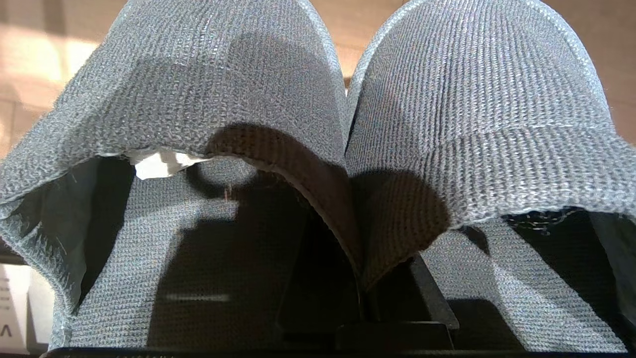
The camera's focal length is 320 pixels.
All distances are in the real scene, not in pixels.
Operator: Find the distance between the spot at pixel (72, 68) and the spot at pixel (357, 37).
Robot: It's about 47.1 cm.
Operator: What's the z-distance of the spot at pixel (39, 292) from the camera?
Robot: It's roughly 31.5 cm from the lens.
Operator: Between the spot at pixel (49, 36) and the spot at pixel (23, 69), how far is it?
Robot: About 7.1 cm, straight-line.
Operator: What distance separates the spot at pixel (18, 130) from the camera?
Robot: About 53.2 cm from the camera.
